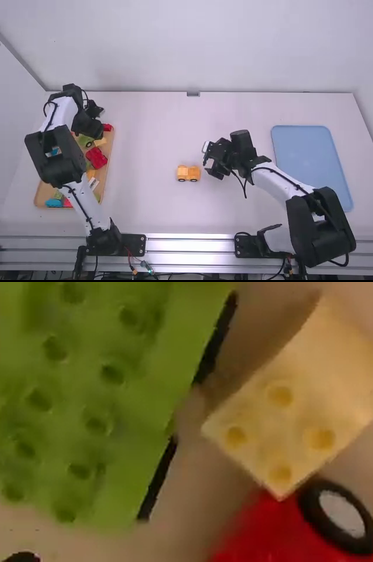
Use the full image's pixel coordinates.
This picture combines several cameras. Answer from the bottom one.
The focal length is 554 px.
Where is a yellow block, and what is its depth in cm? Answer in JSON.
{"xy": [303, 398], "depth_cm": 14.2}
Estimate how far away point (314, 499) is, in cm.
16.2
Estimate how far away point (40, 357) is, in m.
0.14
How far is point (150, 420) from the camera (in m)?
0.14
